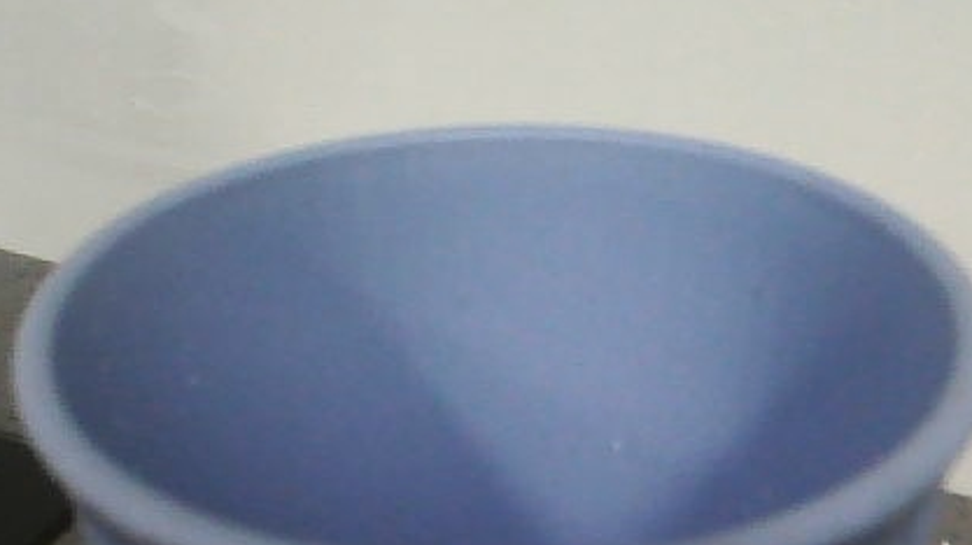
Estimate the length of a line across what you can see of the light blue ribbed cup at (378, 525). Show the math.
Physical size ≈ 5.9 cm
Opposite edges: (82, 525), (928, 525)
Apparent size = 928 − 82 = 846 px
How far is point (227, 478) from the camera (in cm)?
11.7
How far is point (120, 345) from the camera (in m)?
0.101
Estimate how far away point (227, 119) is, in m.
0.395
